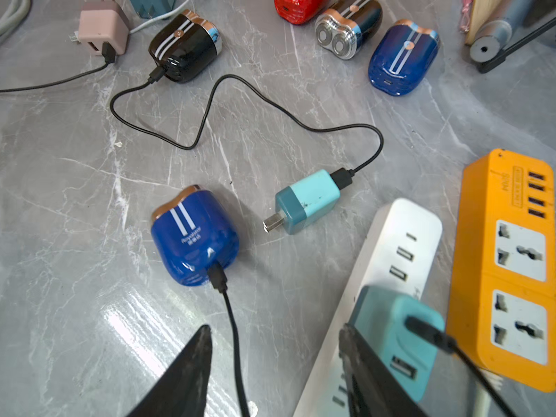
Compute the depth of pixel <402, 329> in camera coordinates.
4.7 in

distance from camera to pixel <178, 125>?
9.5 in

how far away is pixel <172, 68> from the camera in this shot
9.3 in

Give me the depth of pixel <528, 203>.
7.1 in

